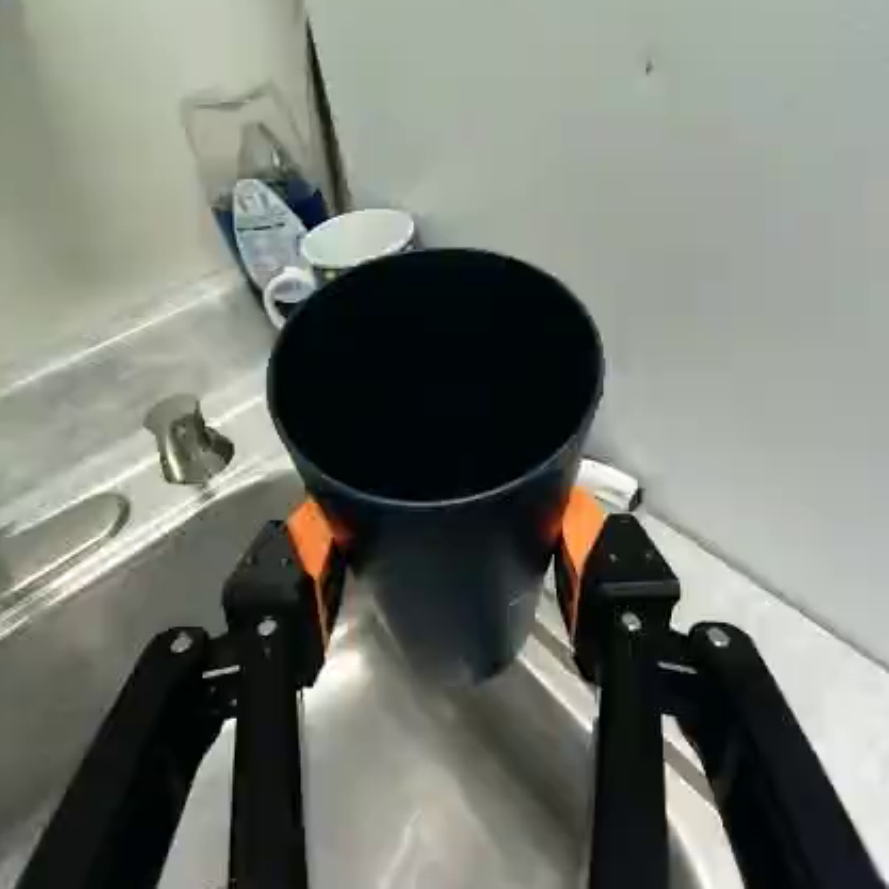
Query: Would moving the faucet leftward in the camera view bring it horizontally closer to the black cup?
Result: no
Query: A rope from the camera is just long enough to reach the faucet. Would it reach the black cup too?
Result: yes
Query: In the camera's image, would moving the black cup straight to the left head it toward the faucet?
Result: yes
